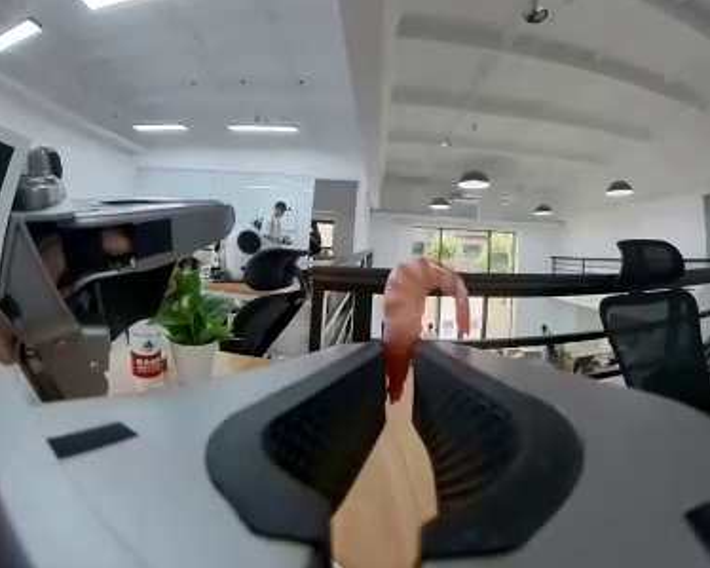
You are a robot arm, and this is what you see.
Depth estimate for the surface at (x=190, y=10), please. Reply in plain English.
The distance between the lens and the surface at (x=190, y=10) is 2.29 meters.

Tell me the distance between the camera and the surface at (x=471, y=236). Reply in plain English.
By my estimate, the surface at (x=471, y=236) is 6.67 meters from the camera.

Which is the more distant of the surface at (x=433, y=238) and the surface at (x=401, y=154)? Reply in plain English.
Comparing how far the surface at (x=433, y=238) and the surface at (x=401, y=154) are from the camera, the farther is the surface at (x=433, y=238).

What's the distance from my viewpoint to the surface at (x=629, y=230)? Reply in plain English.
In camera coordinates, the surface at (x=629, y=230) has a depth of 4.26 meters.

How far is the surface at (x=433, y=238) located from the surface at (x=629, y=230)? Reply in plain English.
In the real scene, the surface at (x=433, y=238) and the surface at (x=629, y=230) are separated by 4.46 meters, point to point.

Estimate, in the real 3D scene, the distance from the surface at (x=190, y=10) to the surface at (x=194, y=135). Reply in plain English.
The estimated distance from the surface at (x=194, y=135) to the surface at (x=190, y=10) is 3.37 meters.

